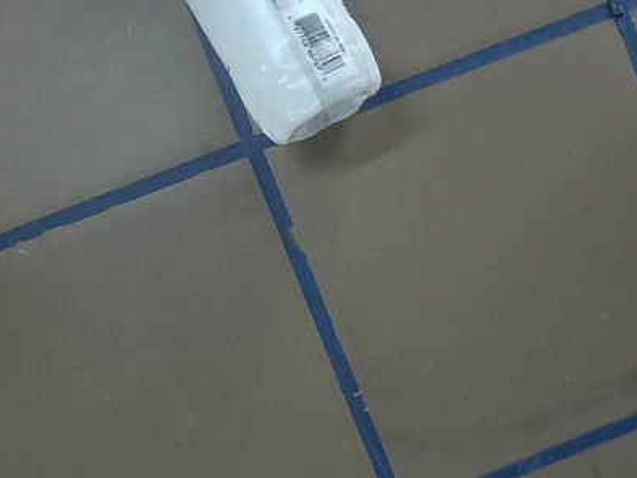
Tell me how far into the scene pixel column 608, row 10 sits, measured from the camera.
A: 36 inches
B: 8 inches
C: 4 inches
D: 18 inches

D: 18 inches

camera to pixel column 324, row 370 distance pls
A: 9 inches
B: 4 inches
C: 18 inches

C: 18 inches

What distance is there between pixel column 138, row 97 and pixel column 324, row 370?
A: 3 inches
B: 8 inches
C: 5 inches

B: 8 inches

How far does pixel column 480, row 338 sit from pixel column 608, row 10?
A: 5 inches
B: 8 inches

B: 8 inches

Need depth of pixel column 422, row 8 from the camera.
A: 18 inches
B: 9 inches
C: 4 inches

A: 18 inches

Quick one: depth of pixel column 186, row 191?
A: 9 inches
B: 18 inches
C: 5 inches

B: 18 inches

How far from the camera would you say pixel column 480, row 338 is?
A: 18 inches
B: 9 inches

A: 18 inches

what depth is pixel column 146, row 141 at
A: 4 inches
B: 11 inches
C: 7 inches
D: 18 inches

D: 18 inches

